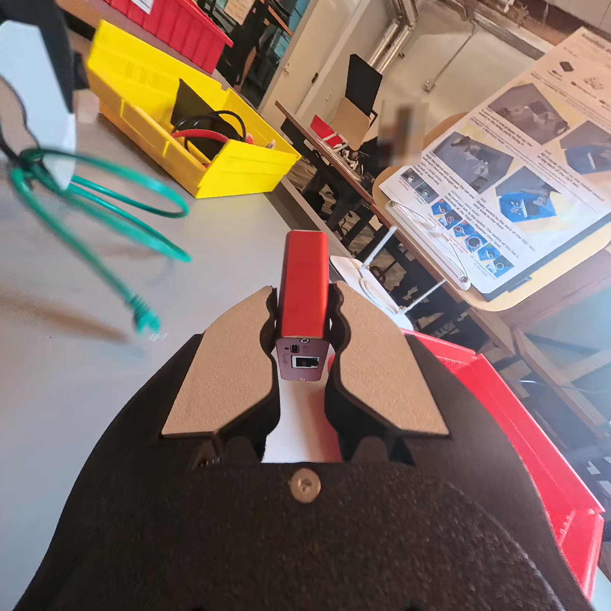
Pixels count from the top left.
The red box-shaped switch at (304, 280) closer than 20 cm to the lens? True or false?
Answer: True.
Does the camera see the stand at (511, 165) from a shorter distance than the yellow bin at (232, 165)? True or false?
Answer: False.
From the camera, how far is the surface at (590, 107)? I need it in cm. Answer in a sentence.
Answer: From the lens, the surface at (590, 107) is about 42.5 cm away.
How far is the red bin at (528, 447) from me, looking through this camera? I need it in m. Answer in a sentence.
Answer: In camera coordinates, the red bin at (528, 447) has a depth of 0.355 m.
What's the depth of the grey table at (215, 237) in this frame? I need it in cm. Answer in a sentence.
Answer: The camera sees the grey table at (215, 237) at a depth of 35.2 cm.
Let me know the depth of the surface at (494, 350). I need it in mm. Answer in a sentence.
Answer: Looking through the camera, the surface at (494, 350) is about 2012 mm away.
